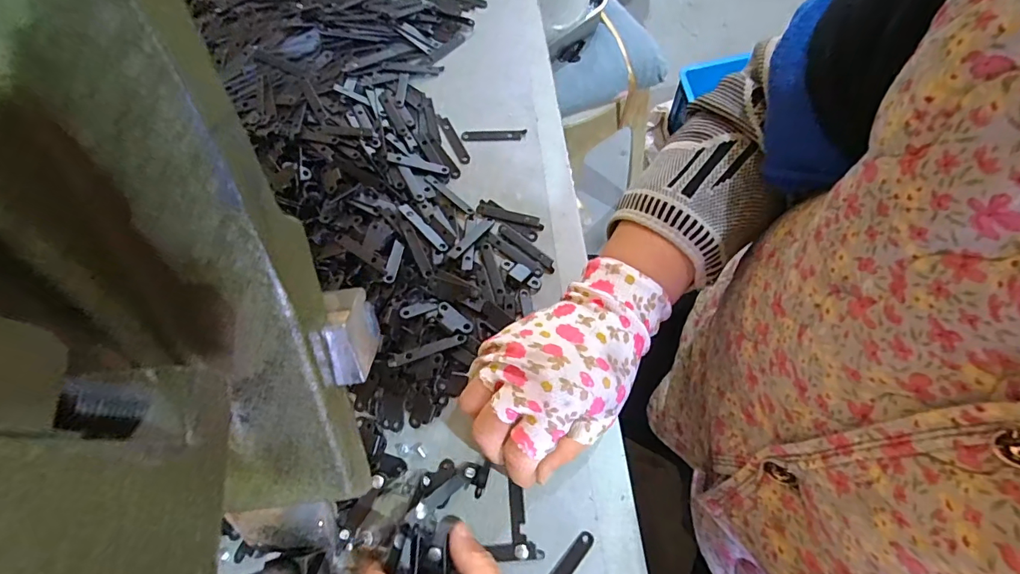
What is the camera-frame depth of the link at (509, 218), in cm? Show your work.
Edge pixels: (476, 207), (543, 226)
True span parallel to the image plane ≈ 5.4 cm
Span in pixels = √((543 − 476)² + (226 − 207)²) = 70 px
Focal length ≈ 470 px
Distance from the camera = focal length × true span / span in pixels = 470 × 5.4 / 70 = 36.3 cm
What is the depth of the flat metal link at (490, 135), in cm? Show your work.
Edge pixels: (460, 137), (525, 135)
True span parallel to the image plane ≈ 5.5 cm
Span in pixels = √((525 − 460)² + (137 − 135)²) = 65 px
Distance from the camera = focal length × true span / span in pixels = 470 × 5.5 / 65 = 39.8 cm
